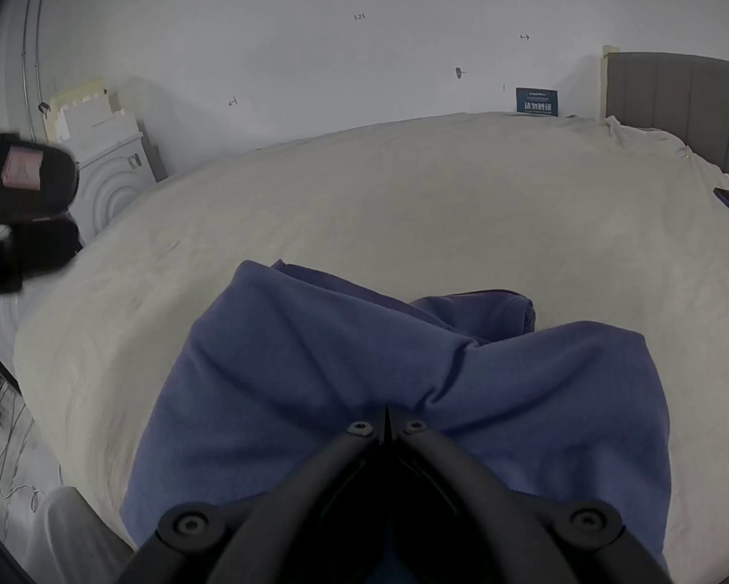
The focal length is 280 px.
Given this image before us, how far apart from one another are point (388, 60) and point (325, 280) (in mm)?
1090

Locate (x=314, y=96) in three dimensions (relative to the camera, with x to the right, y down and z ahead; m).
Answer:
(-0.225, -0.797, 0.961)

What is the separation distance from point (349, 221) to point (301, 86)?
1044mm

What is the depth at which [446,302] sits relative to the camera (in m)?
0.144

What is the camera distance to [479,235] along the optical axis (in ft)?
0.718

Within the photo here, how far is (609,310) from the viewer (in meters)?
0.134

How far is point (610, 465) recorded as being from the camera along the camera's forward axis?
0.239ft

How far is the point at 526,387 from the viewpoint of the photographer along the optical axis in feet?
0.313

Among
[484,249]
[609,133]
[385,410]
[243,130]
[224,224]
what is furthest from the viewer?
[243,130]

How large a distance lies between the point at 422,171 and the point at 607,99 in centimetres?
99.9

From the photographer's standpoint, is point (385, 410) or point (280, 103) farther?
point (280, 103)

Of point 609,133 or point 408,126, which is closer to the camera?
point 609,133

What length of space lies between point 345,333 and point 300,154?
641mm

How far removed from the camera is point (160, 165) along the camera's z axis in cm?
126.9

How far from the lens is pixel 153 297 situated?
0.258 meters

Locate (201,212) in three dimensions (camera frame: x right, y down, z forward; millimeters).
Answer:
(-298, -141, 443)

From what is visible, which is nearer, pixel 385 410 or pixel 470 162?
pixel 385 410

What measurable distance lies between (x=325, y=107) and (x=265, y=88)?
295 mm

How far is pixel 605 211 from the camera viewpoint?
208 mm

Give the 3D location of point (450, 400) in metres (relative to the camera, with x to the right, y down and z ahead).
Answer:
(0.033, 0.043, 0.101)

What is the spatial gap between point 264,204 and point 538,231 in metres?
0.354

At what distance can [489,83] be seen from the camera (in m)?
0.787

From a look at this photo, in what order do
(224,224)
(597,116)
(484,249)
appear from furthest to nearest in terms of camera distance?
(597,116) → (224,224) → (484,249)
